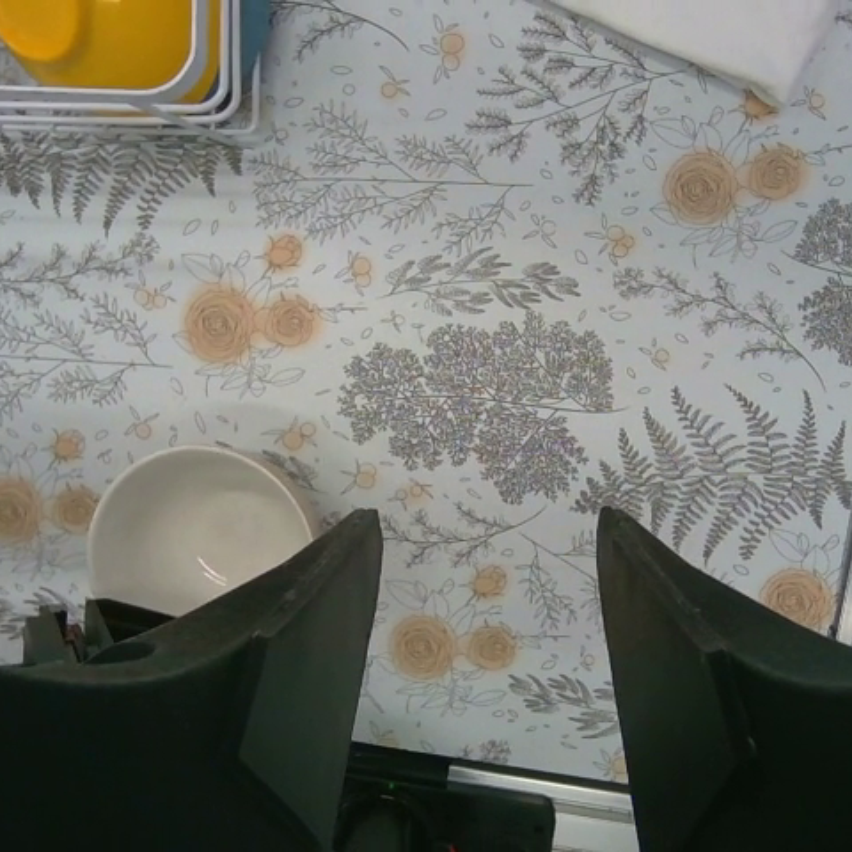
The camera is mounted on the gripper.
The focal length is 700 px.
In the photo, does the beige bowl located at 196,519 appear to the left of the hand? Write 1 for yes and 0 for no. 1
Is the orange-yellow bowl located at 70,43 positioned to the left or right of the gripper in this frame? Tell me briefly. Left for the orange-yellow bowl located at 70,43.
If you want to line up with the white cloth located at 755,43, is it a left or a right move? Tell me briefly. Right, no doubt.
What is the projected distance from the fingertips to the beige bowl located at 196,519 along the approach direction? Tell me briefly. Around 14 centimeters forward.
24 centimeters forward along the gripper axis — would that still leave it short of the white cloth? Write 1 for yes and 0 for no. 1
